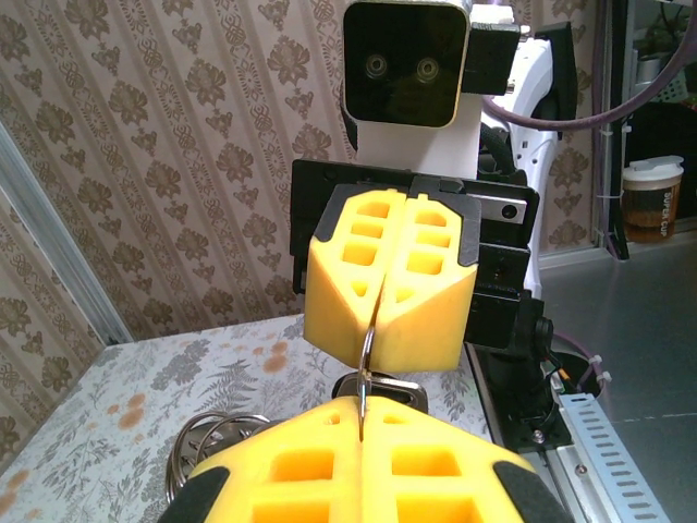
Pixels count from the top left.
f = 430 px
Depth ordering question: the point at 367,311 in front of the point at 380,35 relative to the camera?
yes
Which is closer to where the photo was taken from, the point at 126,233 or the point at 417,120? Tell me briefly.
The point at 417,120 is nearer the lens.
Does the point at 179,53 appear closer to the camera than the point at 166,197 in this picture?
yes
